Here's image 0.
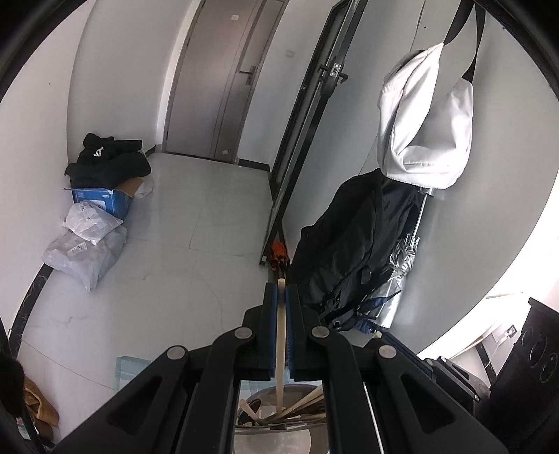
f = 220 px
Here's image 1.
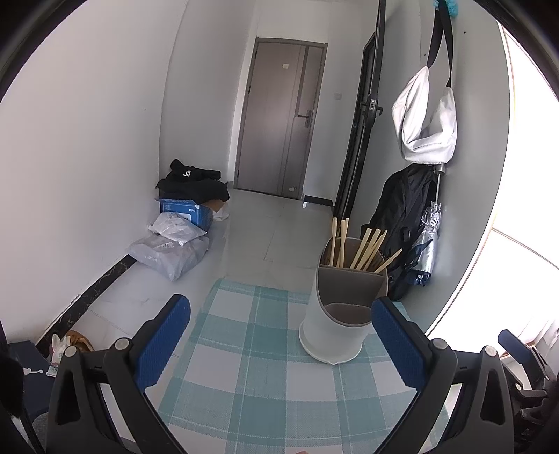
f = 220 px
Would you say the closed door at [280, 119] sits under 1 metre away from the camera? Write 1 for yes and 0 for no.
0

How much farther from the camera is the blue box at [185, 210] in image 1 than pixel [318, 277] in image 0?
0.792 metres

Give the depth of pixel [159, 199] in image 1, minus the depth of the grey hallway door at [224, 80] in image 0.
-0.458 metres

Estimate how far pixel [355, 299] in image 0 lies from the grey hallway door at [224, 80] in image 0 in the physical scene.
2.146 metres

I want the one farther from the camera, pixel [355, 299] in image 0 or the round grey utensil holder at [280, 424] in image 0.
pixel [355, 299] in image 0

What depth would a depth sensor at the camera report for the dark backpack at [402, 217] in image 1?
0.487 metres

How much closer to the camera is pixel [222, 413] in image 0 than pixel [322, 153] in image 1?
2.216 metres

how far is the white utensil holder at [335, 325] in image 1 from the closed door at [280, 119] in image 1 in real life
2.400 metres

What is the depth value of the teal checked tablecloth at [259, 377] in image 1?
0.263 metres

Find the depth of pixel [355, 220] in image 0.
0.379 metres

